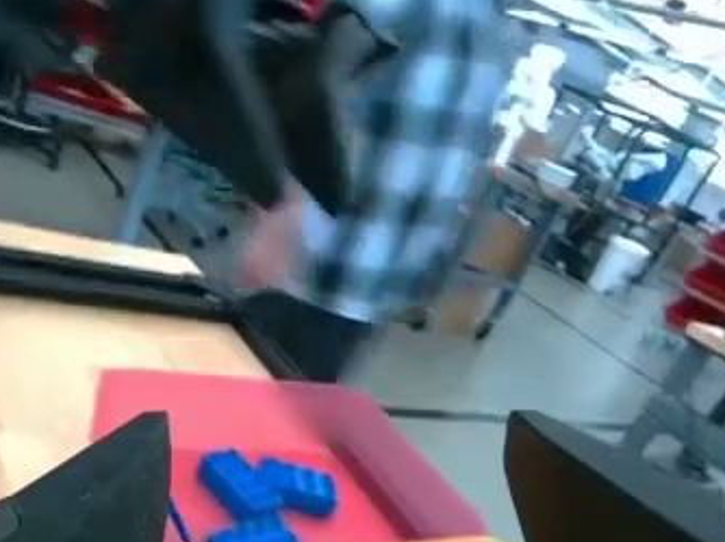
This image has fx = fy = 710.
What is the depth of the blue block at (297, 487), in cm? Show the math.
Physical size ~ 6.7 cm
Endpoints: (258, 477), (338, 499)
Size in pixels = sqrt((338 - 258)**2 + (499 - 477)**2) = 83 px
Depth = focal length * physical size / size in pixels = 710 * 6.7 / 83 = 57.3 cm
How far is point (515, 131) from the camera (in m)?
3.442
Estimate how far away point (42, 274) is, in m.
0.696
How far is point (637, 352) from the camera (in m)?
5.089
